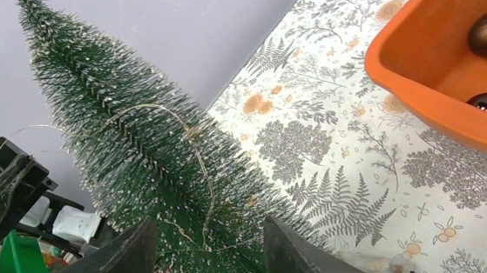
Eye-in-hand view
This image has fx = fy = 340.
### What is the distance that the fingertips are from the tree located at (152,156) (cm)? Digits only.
7.8

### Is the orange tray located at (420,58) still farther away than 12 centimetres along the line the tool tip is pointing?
Yes

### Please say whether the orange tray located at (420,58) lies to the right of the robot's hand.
Yes

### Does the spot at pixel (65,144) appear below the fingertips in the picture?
No

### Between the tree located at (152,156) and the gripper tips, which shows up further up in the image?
The tree located at (152,156)

